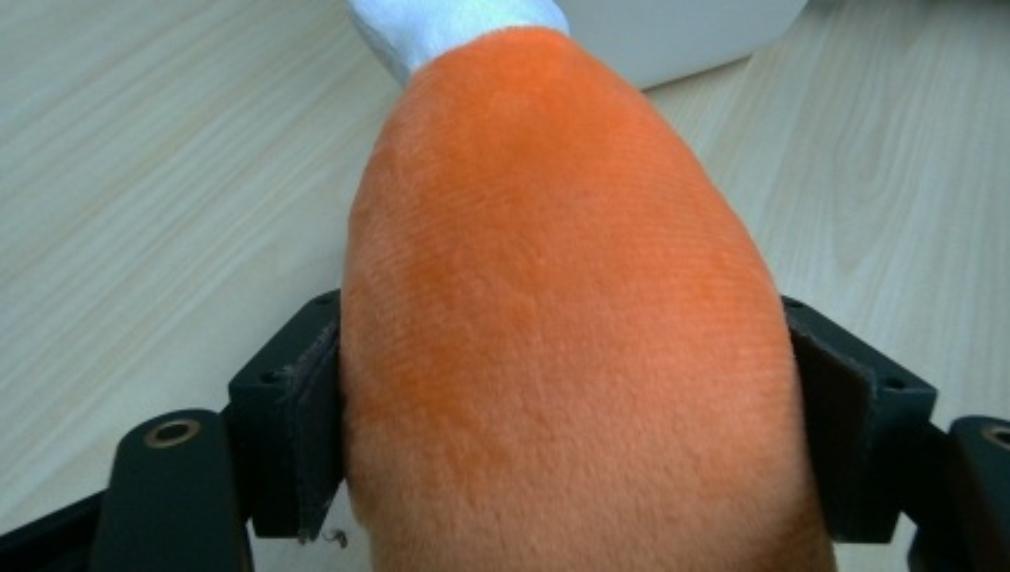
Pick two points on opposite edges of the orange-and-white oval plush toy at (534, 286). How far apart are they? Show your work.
Real size ≈ 6.3 cm
Opposite edges: (344, 286), (772, 286)
Apparent size = 772 − 344 = 428 px
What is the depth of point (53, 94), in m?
0.205
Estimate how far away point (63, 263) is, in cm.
17.4
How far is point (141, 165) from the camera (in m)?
0.194
